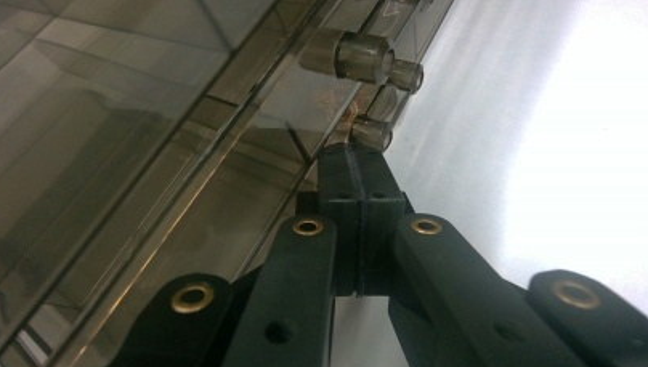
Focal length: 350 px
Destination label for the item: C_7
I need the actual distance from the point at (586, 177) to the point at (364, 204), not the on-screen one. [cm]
7.9 centimeters
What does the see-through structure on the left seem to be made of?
It seems to be made of clear, smoky-looking plastic.
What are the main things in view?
A dark gripper, a transparent structure with cylindrical knobs, and a pale surface
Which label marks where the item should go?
C_7
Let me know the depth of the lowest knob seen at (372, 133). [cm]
10.4 centimeters
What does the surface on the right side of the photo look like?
It is a plain, pale, whitish surface with a soft sheen.
